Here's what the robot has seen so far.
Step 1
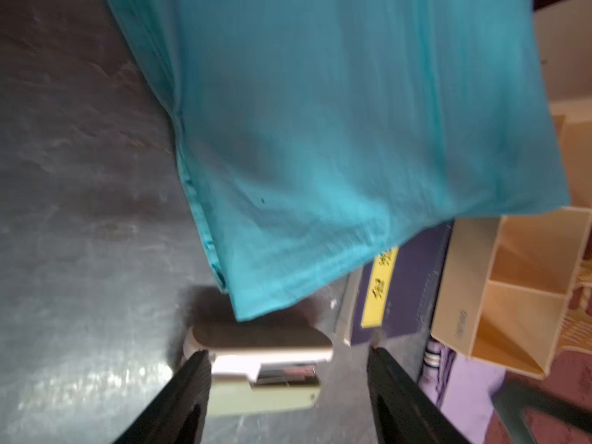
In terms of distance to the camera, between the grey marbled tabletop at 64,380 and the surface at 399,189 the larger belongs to the surface at 399,189.
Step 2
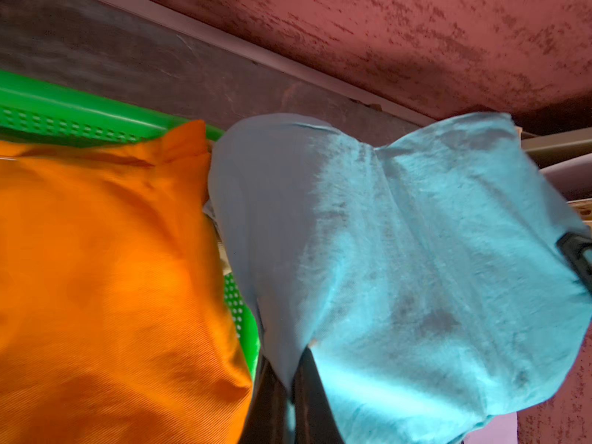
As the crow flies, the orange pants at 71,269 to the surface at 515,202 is 15.3 inches.
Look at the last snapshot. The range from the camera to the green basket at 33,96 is 6.2 inches.
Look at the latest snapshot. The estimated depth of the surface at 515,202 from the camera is 9.8 inches.
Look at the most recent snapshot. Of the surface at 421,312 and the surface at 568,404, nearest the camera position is the surface at 421,312.
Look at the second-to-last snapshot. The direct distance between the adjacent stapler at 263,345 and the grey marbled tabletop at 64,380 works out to 3.8 inches.
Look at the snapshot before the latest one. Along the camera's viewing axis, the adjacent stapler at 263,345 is 5.9 inches out.
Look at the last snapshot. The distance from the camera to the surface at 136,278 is 7.5 inches.
